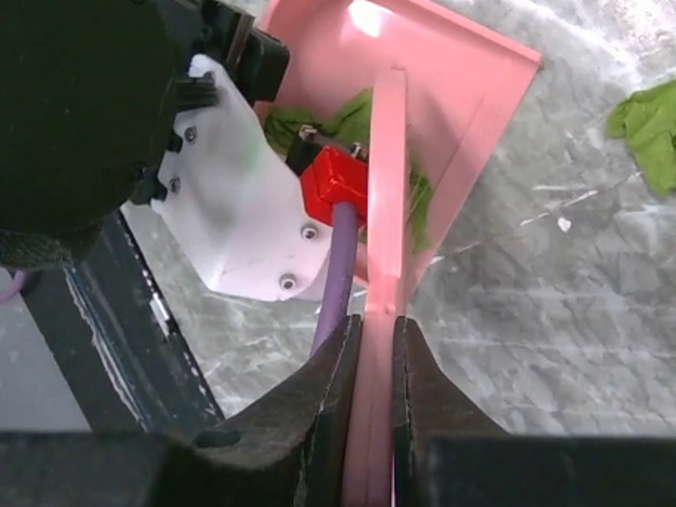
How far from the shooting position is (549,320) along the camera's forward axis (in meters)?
0.288

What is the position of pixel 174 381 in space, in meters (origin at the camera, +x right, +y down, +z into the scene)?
(-0.111, 0.088, 0.411)

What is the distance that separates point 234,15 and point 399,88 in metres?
0.066

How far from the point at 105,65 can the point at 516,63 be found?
20.9 cm

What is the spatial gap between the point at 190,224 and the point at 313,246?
4.4 centimetres

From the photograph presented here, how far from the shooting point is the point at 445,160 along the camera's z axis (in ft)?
0.966

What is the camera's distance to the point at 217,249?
0.618 feet

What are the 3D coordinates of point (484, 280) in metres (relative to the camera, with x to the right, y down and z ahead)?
(0.077, 0.014, 0.299)

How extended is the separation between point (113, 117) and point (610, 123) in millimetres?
217

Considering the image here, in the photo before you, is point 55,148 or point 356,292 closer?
point 55,148

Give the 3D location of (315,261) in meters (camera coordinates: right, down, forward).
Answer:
(-0.007, 0.003, 0.194)

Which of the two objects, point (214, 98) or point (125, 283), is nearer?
point (214, 98)

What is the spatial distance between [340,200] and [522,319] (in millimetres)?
162

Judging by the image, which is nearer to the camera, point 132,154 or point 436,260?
point 132,154

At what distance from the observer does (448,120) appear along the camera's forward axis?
0.289 metres

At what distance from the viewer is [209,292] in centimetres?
38.3

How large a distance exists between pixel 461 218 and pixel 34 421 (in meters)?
0.388

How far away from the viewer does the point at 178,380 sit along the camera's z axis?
41.0 cm

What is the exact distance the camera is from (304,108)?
1.052ft

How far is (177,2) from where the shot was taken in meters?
0.195

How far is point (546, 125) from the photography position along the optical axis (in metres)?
0.269

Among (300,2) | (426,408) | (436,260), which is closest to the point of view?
(426,408)

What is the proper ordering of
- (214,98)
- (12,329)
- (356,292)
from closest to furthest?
(214,98) → (356,292) → (12,329)
